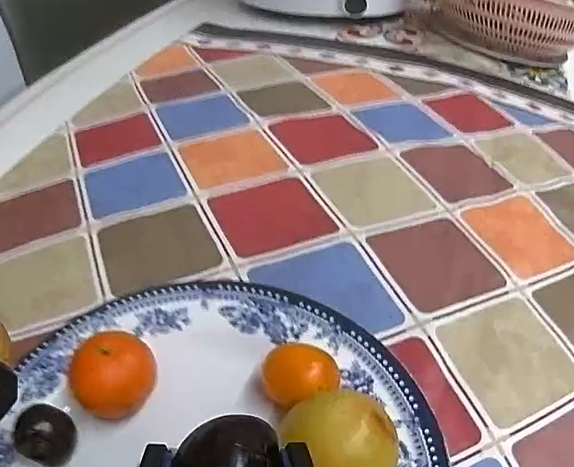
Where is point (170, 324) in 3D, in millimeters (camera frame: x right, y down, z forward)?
(-59, 46, 245)

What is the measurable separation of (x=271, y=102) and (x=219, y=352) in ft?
0.89

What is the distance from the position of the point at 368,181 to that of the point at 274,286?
0.392ft

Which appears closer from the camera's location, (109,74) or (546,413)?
(546,413)

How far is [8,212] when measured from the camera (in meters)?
0.33

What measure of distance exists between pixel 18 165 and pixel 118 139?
0.09 m

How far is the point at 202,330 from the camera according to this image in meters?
0.24

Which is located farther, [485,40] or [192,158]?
[485,40]

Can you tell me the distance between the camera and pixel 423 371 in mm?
237

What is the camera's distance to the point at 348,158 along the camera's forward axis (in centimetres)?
37.5

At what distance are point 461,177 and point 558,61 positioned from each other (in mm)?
338

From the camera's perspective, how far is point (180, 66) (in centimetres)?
51.5

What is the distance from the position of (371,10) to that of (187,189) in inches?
15.51

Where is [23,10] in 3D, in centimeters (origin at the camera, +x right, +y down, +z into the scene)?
(-38.3, -36.1, 63.5)

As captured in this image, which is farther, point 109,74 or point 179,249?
point 109,74

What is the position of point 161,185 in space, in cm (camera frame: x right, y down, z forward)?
(-8.9, -3.6, 35.0)

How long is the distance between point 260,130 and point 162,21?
14.23 inches

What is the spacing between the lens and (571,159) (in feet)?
1.30

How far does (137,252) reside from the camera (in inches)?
11.75

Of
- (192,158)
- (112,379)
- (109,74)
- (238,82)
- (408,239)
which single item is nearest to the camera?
(112,379)

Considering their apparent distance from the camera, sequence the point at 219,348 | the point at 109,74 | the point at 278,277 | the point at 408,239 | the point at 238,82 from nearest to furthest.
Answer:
the point at 219,348
the point at 278,277
the point at 408,239
the point at 238,82
the point at 109,74

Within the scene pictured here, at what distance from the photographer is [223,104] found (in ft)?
1.45

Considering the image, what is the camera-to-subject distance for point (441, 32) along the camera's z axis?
2.002 ft
